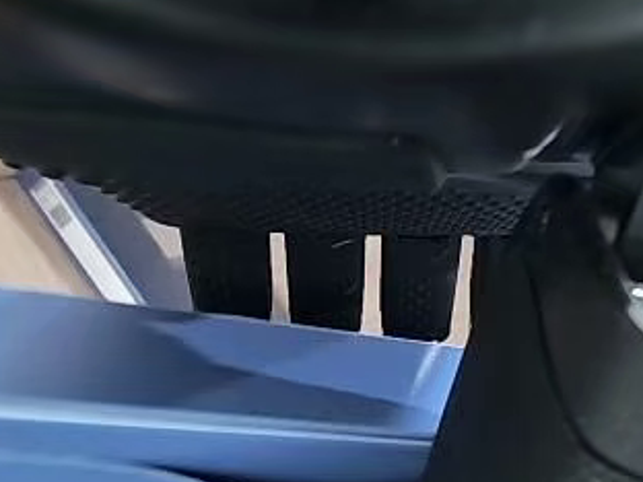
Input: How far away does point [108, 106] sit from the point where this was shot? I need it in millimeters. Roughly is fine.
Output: 66
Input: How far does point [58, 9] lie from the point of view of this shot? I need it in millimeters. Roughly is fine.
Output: 58
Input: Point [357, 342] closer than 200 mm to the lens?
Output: yes
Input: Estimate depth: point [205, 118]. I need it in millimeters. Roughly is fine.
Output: 66
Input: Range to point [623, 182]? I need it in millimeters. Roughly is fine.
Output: 59
